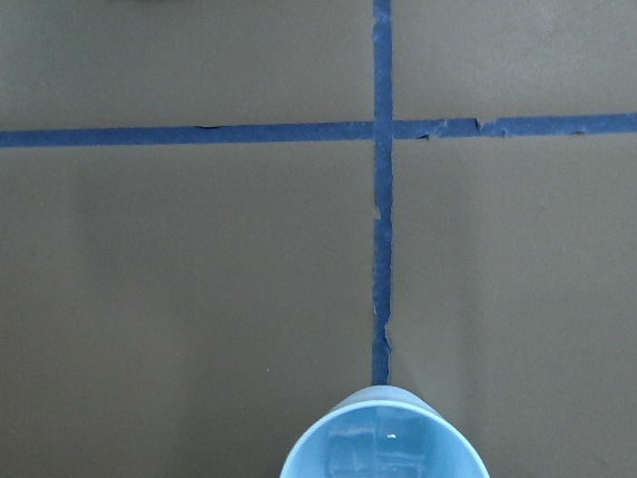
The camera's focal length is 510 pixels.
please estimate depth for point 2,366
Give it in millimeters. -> 292 mm
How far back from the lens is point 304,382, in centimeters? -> 26.8 cm
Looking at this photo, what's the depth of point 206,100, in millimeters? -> 288 mm
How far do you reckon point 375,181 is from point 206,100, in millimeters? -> 105 mm
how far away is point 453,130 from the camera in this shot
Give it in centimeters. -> 26.7 cm
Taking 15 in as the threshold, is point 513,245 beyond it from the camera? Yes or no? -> No
